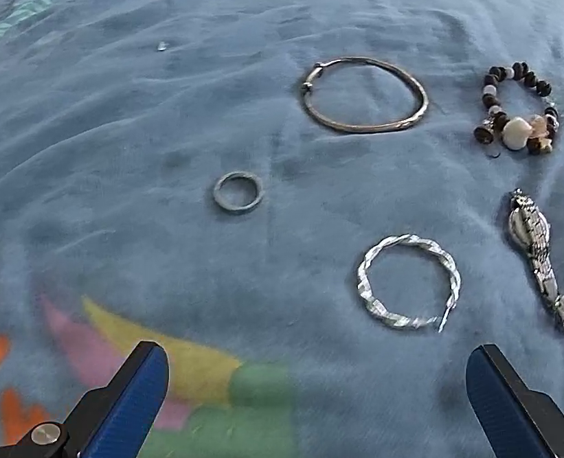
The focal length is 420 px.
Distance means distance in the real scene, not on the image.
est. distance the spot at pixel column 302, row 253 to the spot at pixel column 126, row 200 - 0.08 metres
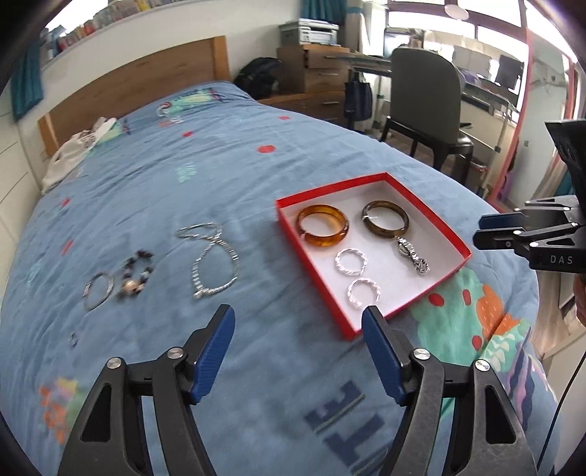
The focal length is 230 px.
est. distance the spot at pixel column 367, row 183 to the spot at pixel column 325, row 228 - 0.12 metres
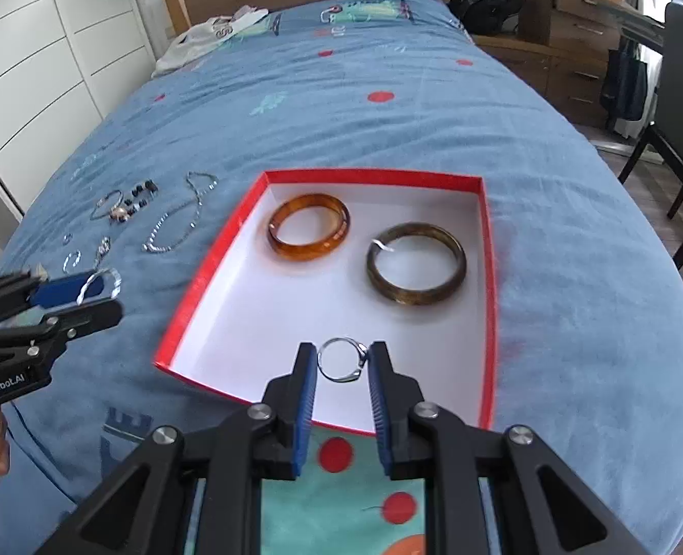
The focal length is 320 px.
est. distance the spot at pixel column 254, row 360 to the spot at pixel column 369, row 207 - 0.16 metres
